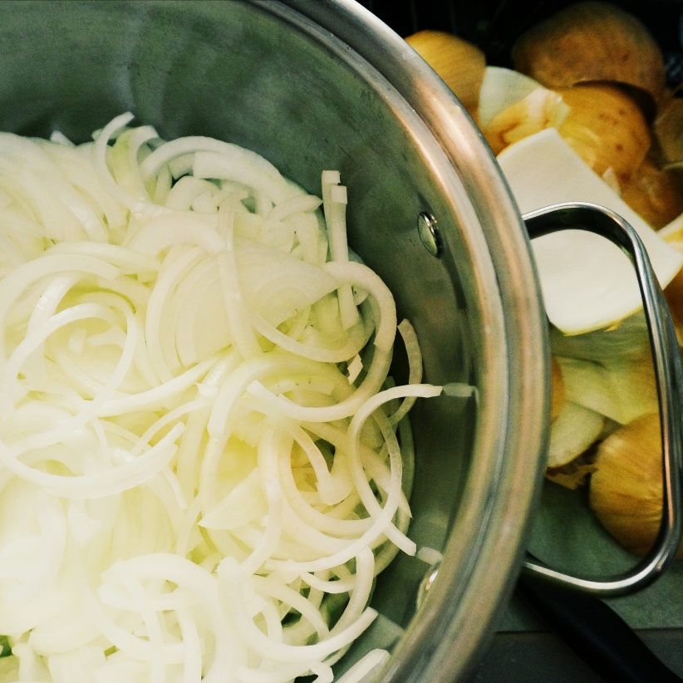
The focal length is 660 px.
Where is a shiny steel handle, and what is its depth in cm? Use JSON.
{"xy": [666, 400], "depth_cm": 20.5}
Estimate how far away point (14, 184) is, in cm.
25.6
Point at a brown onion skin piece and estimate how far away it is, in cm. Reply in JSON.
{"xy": [644, 483], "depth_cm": 26.8}
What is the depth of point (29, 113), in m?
0.268
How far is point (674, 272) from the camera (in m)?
0.256
